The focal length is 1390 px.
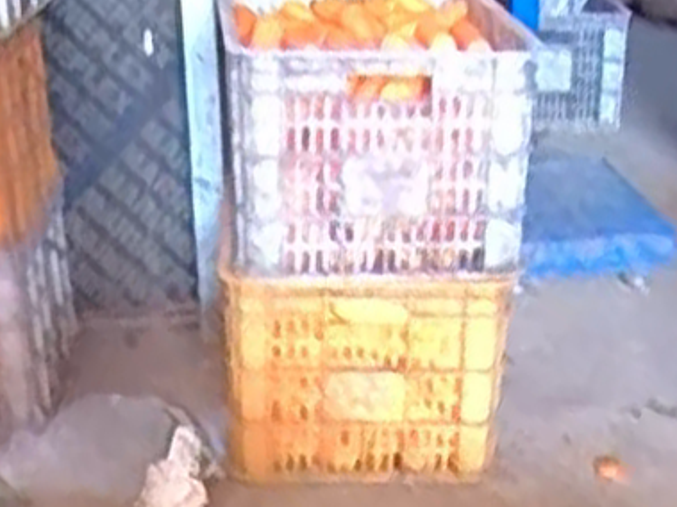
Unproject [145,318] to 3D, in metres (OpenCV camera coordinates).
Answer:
(-0.289, 0.098, 2.093)

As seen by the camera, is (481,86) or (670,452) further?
(670,452)

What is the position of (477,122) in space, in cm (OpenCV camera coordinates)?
(15.5, -14.6, 156.0)

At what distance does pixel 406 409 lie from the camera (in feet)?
5.419

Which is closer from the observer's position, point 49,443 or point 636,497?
point 636,497

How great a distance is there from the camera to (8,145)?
70.96 inches

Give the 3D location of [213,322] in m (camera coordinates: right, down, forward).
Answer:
(-0.190, 0.105, 2.118)

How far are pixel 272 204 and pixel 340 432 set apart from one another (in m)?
0.284

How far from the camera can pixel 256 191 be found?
1579 millimetres

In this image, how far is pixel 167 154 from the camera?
83.01 inches

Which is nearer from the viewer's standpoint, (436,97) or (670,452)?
(436,97)

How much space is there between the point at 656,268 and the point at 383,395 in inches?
24.55

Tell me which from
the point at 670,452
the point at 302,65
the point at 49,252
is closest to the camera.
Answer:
the point at 302,65

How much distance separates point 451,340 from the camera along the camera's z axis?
1.628 m

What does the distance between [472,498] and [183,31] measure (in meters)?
0.864

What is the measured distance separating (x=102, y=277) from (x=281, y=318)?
0.593 meters

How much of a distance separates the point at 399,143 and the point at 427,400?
0.313 meters

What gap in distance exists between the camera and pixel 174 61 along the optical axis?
6.953 feet

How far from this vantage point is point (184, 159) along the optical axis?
208.5cm

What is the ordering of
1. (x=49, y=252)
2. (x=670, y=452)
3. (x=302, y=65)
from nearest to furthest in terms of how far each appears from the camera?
(x=302, y=65) → (x=670, y=452) → (x=49, y=252)

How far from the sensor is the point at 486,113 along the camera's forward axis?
5.113 feet

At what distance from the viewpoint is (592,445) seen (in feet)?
6.007

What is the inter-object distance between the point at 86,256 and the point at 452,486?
2.571 ft
